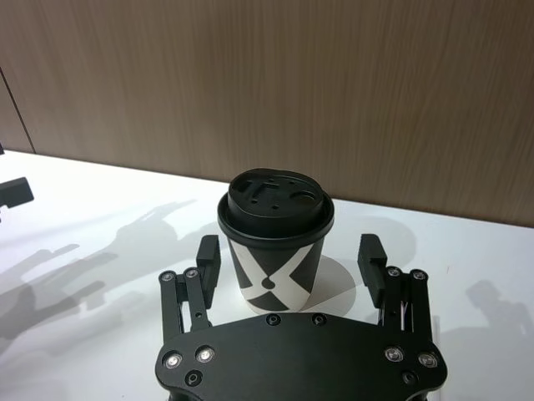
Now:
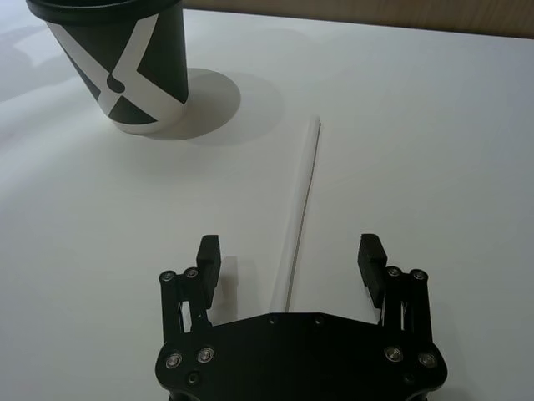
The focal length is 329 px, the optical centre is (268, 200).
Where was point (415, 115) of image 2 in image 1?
out of view
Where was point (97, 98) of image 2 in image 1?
[243, 287]
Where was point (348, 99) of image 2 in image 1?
[458, 298]
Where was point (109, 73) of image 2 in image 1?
[267, 276]
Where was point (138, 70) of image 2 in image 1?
[289, 275]
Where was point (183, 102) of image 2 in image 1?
[310, 291]
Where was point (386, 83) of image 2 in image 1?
[492, 283]
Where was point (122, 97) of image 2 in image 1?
[269, 292]
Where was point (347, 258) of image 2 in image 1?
out of view
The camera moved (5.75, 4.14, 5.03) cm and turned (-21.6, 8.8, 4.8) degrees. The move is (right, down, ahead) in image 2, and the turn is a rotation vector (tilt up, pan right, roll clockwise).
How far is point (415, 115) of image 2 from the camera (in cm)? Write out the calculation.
Same point in image 1: out of view, so can't triangulate
Depth ≈ 26.2 cm
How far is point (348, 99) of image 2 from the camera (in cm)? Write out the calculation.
Same point in image 1: (458, 298)
Lens distortion: small
Corrected for the turn = (458, 298) rotated by (21.6, -8.8, -4.8) degrees = (393, 156)
Shift in y = 156 − 99 = 57 px
Pixels from centre = 156 − 200 = -44 px
Depth = (focal length × move down − pixels from centre × move ahead) / shift = (329 × 4.14 − (-44) × 5.03) / 57 = (1362.06 − (-221.32)) / 57 = 1583.38 / 57 = 27.8 cm
